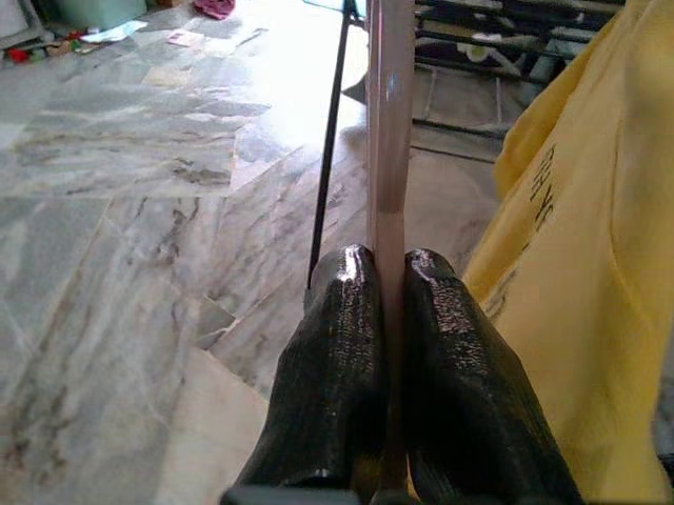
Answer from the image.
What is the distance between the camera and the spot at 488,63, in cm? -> 121.3 centimeters
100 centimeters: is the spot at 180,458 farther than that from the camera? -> no
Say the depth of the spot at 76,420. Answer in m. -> 0.740 meters
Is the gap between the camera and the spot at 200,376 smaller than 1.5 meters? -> yes
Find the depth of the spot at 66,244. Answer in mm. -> 987 millimeters
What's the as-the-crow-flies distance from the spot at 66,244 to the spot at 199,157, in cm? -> 41.5 centimeters
